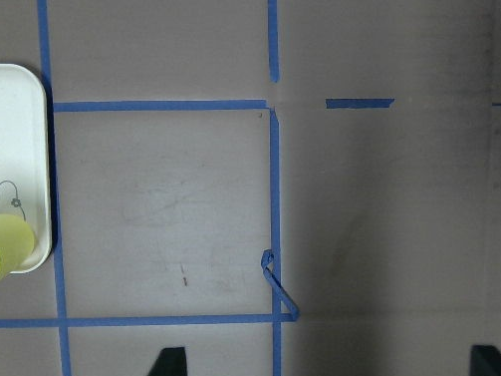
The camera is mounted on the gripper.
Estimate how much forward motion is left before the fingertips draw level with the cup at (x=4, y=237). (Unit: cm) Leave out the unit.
27.8
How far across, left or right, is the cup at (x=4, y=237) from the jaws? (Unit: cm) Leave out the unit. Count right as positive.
-29.0
